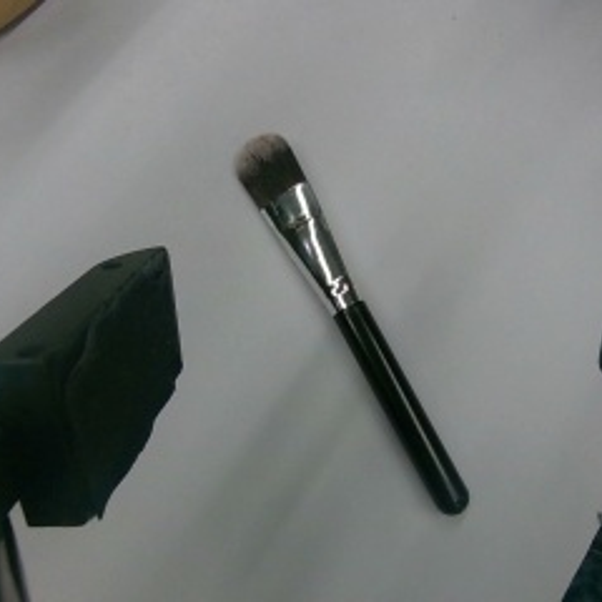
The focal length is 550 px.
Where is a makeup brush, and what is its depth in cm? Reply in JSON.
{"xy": [362, 332], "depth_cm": 18.3}
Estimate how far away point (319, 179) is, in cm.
19.9
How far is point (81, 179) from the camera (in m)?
0.189
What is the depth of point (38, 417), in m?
0.067
